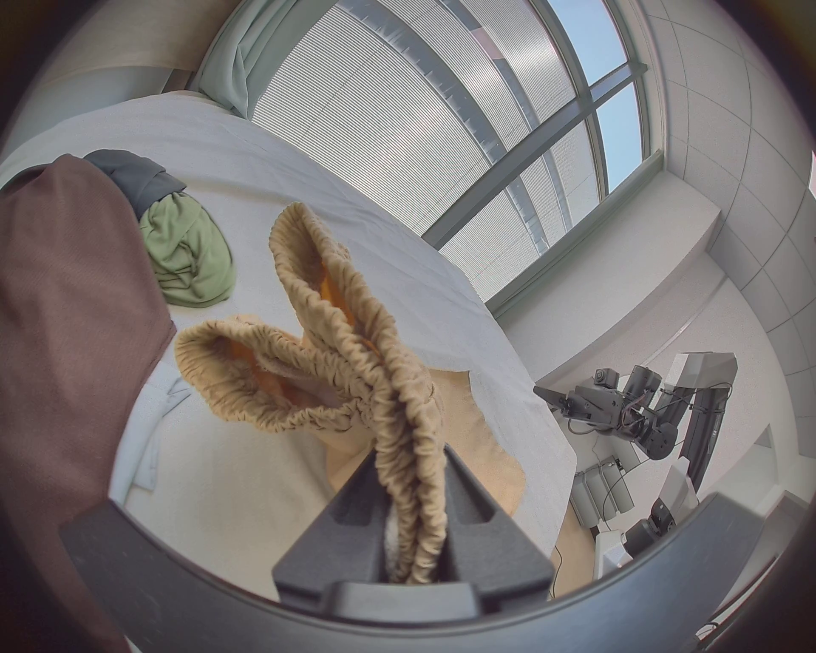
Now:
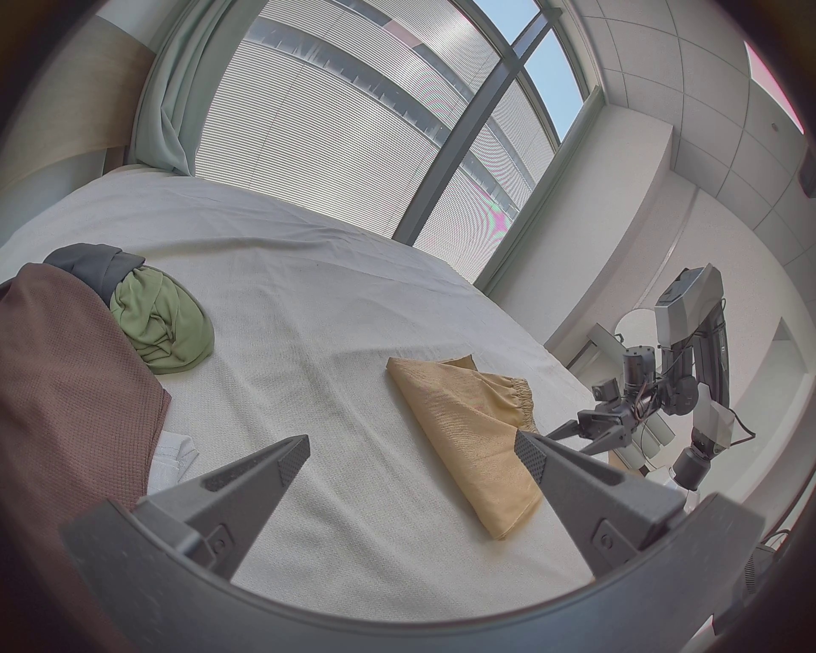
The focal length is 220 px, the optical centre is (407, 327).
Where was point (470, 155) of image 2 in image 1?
[519, 180]
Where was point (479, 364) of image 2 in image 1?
[473, 382]
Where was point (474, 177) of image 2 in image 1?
[515, 202]
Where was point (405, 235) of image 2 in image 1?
[434, 238]
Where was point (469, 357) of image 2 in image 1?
[466, 373]
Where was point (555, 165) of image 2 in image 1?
[596, 213]
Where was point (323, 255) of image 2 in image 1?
[355, 234]
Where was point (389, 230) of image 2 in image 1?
[421, 229]
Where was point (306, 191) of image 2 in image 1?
[353, 167]
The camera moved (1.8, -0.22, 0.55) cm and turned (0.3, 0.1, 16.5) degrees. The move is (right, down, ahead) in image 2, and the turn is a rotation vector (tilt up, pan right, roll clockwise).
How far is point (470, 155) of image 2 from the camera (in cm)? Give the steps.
Match in image 1: (519, 180)
Lens distortion: too large to triangulate
Depth by eye ≈ 121.9 cm
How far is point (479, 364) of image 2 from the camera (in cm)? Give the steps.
Match in image 1: (473, 382)
Lens distortion: small
Corrected for the turn = (473, 382) rotated by (-0.3, -0.1, -16.5) degrees = (486, 362)
Shift in x = 486 - 479 = 7 px, too small to triangulate
Depth by eye ≈ 46.6 cm
